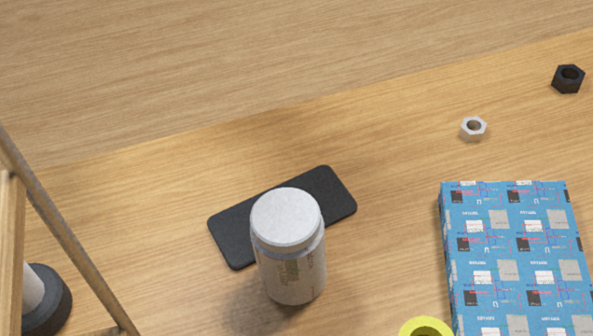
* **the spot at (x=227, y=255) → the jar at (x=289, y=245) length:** 13 centimeters
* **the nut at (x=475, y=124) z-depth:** 72 centimeters
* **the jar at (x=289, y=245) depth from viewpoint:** 52 centimeters
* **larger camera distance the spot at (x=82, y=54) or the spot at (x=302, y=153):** the spot at (x=82, y=54)
